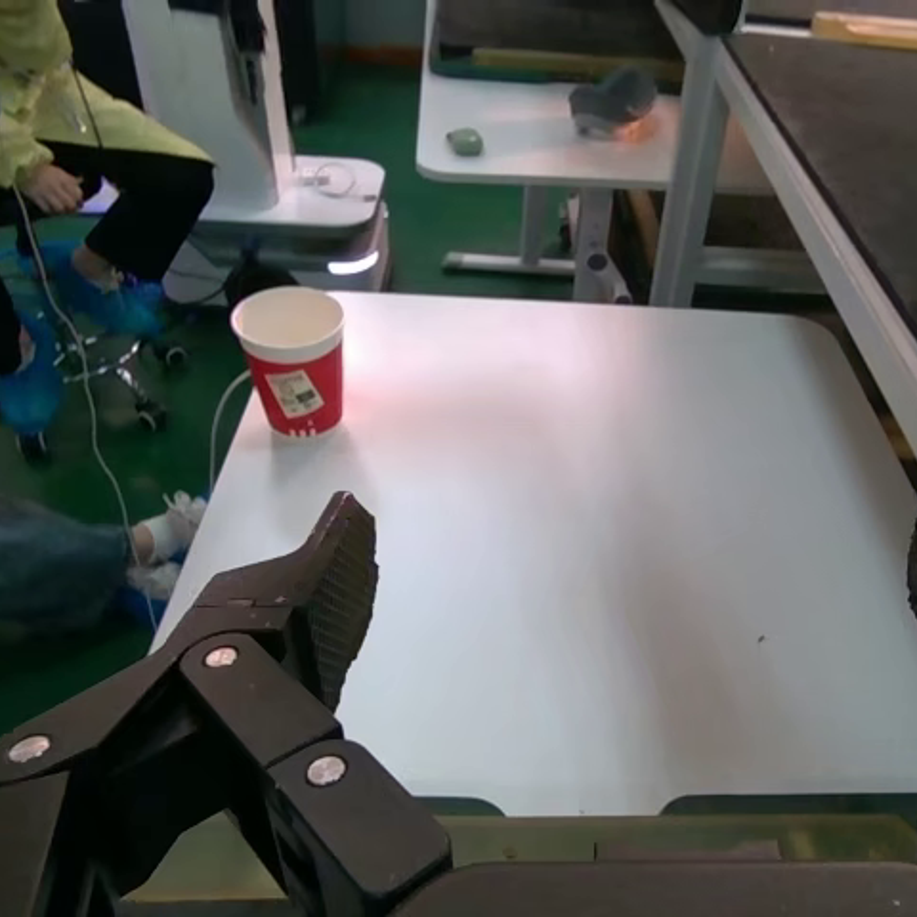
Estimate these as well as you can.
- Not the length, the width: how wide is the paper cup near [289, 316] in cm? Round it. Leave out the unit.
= 7
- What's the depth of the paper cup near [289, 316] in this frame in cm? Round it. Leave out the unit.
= 66
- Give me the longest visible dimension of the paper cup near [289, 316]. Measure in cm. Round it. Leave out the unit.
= 12
